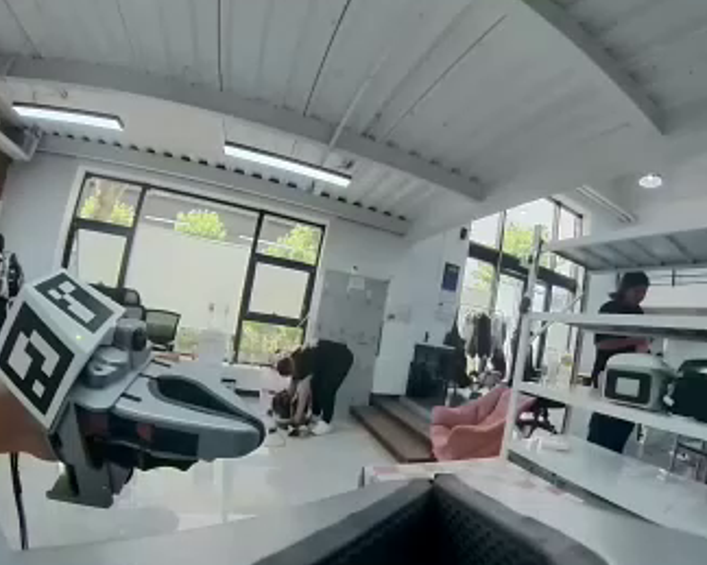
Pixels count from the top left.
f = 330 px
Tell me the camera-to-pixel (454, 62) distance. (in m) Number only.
1.82
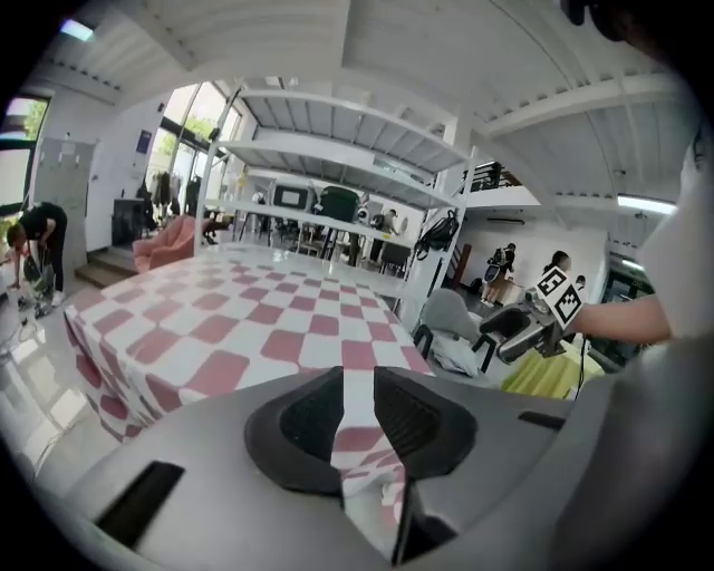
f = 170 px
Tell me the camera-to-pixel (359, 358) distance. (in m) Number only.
0.30
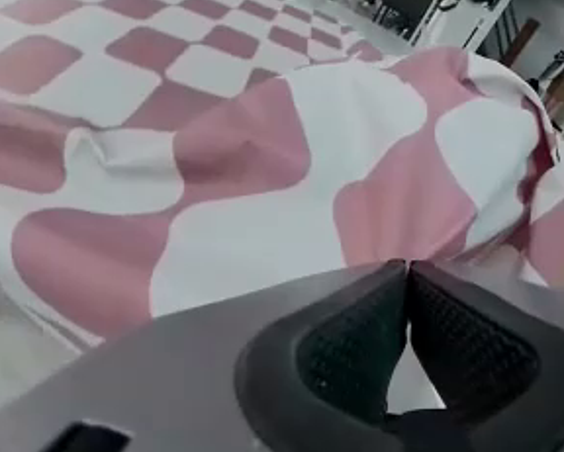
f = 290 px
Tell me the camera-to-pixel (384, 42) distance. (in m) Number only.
1.26
